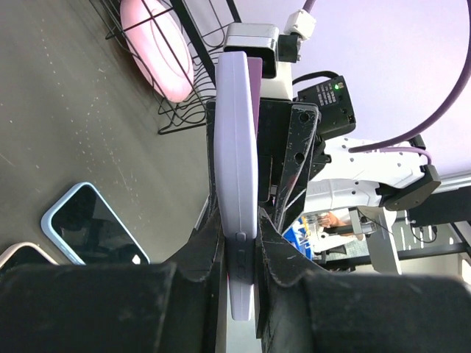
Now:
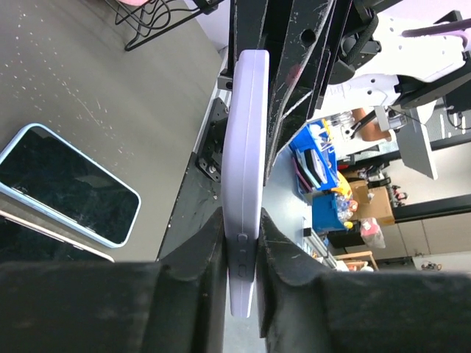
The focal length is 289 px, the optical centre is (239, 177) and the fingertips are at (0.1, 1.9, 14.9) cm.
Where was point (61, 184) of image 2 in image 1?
[93, 238]
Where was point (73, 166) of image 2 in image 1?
[105, 223]
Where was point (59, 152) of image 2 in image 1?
[97, 209]
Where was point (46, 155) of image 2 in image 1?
[88, 210]
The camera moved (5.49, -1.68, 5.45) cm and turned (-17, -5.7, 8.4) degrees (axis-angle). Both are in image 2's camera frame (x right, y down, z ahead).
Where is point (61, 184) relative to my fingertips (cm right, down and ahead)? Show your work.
Match in image 1: (93, 238)
Lens distortion: small
With the camera's turn undone = (93, 238) rotated by (17, 5.7, -8.4) degrees = (134, 168)
Disparity in x = 134 - 61 = 73 px
Pixels from centre = 134 - 239 = -105 px
Depth = (focal length · move right - pixels from centre · move ahead) / disparity = (289 · 5.49 - (-105) · 5.45) / 73 = (1586.61 - (-572.25)) / 73 = 2158.86 / 73 = 29.6 cm
Right of the camera ≈ -18.5 cm
Down from the camera ≈ 0.8 cm
Offset = (right, down, depth) - fingertips = (-18.5, 0.8, 29.6) - (0.1, 1.9, 14.9) = (-18.6, -1.1, 14.7) cm
If I closed now, would that point be between the fingertips? no
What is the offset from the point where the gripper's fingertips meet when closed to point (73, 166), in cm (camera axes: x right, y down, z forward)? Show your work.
Match in image 1: (105, 223)
Lens distortion: small
With the camera's turn undone = (105, 223) rotated by (17, 5.7, -8.4) degrees = (141, 153)
Disparity in x = 141 - 73 = 68 px
Pixels from centre = 141 - 239 = -98 px
Depth = (focal length · move right - pixels from centre · move ahead) / disparity = (289 · 5.49 - (-98) · 5.45) / 68 = (1586.61 - (-534.1)) / 68 = 2120.71 / 68 = 31.2 cm
Right of the camera ≈ -18.1 cm
Down from the camera ≈ -1.1 cm
Offset = (right, down, depth) - fingertips = (-18.1, -1.1, 31.2) - (0.1, 1.9, 14.9) = (-18.2, -3.0, 16.3) cm
If I closed now, would that point be between the fingertips? no
